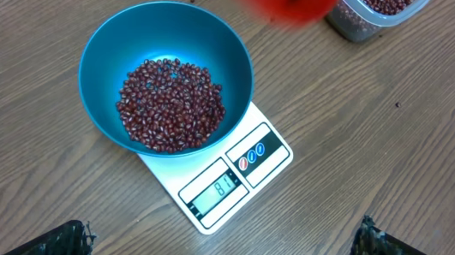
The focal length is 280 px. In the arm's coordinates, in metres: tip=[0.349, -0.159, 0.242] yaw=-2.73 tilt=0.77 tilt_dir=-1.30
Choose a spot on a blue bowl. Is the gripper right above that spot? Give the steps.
Blue bowl: pixel (164, 29)
Spot straight below the gripper: (195, 229)
Offset right in the picture ≈ -0.045 m
Offset up in the picture ≈ 0.216 m
Picture right, in the arm's axes = (cos(yaw), sin(yaw)) = (cos(-2.73), sin(-2.73)) = (-0.916, -0.400)
Picture up, in the arm's axes = (-sin(yaw), cos(yaw)) = (0.400, -0.916)
Move = offset right · picture right + offset up · picture up = -0.045 · (-0.916, -0.400) + 0.216 · (0.400, -0.916) = (0.128, -0.180) m
Goal = tip + move = (0.349, -0.159) + (0.128, -0.180) = (0.477, -0.339) m
Distance to move = √(0.128² + (-0.180)²) = 0.221 m
Lined up (within 0.02 m)? 0.221 ≥ 0.02, so no
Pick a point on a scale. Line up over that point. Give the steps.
Scale: pixel (212, 180)
Spot straight below the gripper: (195, 229)
Offset right in the picture ≈ 0.017 m
Offset up in the picture ≈ 0.056 m
Picture right, in the arm's axes = (cos(yaw), sin(yaw)) = (cos(-2.73), sin(-2.73)) = (-0.916, -0.400)
Picture up, in the arm's axes = (-sin(yaw), cos(yaw)) = (0.400, -0.916)
Move = offset right · picture right + offset up · picture up = 0.017 · (-0.916, -0.400) + 0.056 · (0.400, -0.916) = (0.007, -0.058) m
Goal = tip + move = (0.349, -0.159) + (0.007, -0.058) = (0.356, -0.217) m
Distance to move = √(0.007² + (-0.058)²) = 0.058 m
Lined up before the move (within 0.02 m)? 0.058 ≥ 0.02, so no
